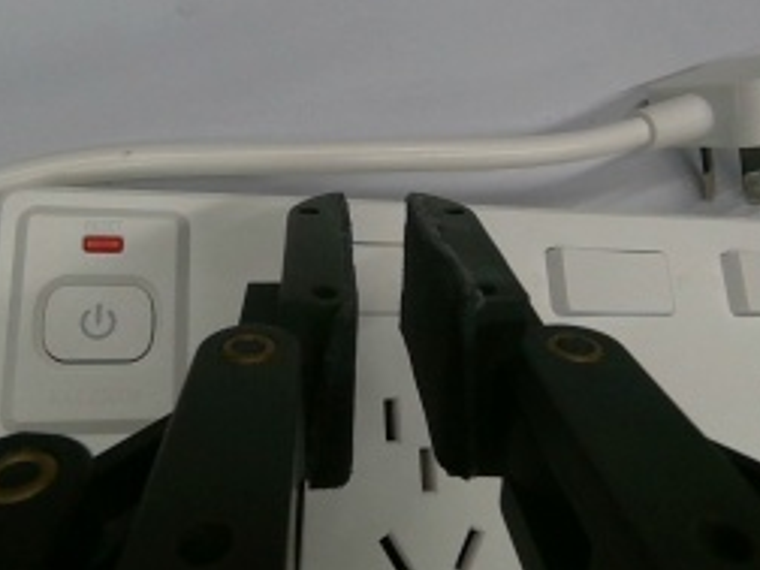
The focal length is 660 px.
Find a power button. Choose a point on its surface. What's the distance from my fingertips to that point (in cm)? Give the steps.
Where the fingertips would meet: pixel (390, 256), depth ≈ 11.2 cm
Power button: pixel (98, 315), depth ≈ 11.1 cm
Forward = object depth - fingertip depth = 11.1 - 11.2 = -0.1 cm
Right of the fingertips ≈ -5.0 cm
Down from the fingertips ≈ 1.0 cm
Distance = sqrt(forward^2 + right^2 + down^2) = sqrt((-0.1)^2 + (-5.0)^2 + 1.0^2) = 5.1 cm
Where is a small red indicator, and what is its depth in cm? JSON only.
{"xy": [98, 242], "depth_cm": 11.5}
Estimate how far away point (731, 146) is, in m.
0.15
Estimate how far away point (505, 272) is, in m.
0.08
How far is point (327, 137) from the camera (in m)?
0.16
